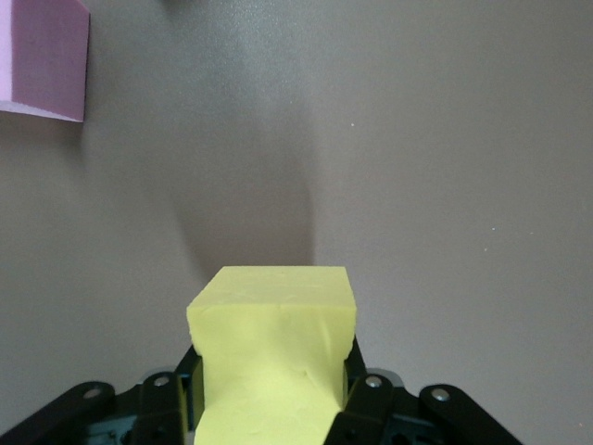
The distance between the lens and the pale pink block at (42,56) is 6.4 inches.
In this photo, of the point at (251,371) and the point at (68,75), the one closer to the camera is the point at (251,371).
The real-world distance between the pale pink block at (42,56) and the point at (172,92) is approximately 2.5 inches.
From the look of it, the point at (39,82) is 6.4 inches from the camera.
The point at (39,82) and the point at (429,181) are 8.6 inches apart.
Measured in 3D, the distance from the point at (497,338) to the point at (514,175) is 4.5 inches.
The scene depth at the point at (514,175) is 9.3 inches.
